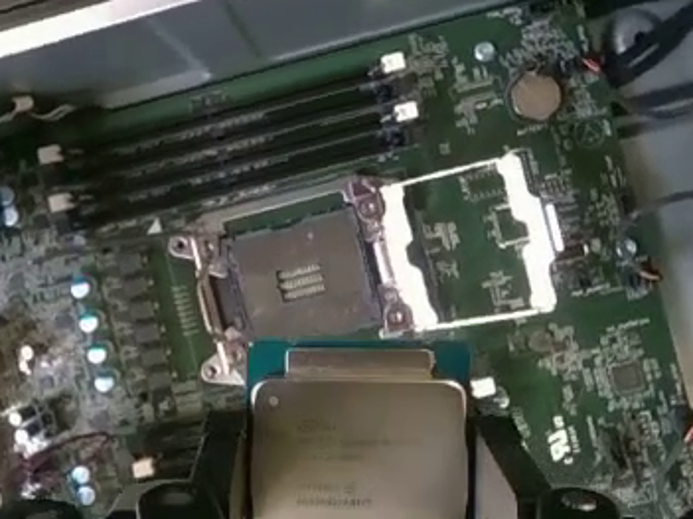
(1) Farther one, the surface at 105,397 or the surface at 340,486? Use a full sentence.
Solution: When the surface at 105,397 and the surface at 340,486 are compared by camera distance, the farther is the surface at 105,397.
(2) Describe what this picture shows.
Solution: A gripper holds a computer processor above a green motherboard with an open CPU socket, several memory slots and a round coin battery.
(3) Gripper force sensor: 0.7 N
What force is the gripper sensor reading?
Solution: The gripper force sensor reads 0.7 N.
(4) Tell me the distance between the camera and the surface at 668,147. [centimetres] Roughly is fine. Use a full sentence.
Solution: Relative to the camera, the surface at 668,147 sits at a depth of 34 centimeters.
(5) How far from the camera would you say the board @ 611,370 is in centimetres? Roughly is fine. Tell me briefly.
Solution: From the lens, the board @ 611,370 is about 34 centimeters away.
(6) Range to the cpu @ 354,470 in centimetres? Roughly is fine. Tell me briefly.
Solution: The camera is separated from the cpu @ 354,470 by 16 centimeters.
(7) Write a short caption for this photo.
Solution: A robot gripper holding a CPU near an open socket on a motherboard.
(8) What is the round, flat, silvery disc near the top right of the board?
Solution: A coin cell battery
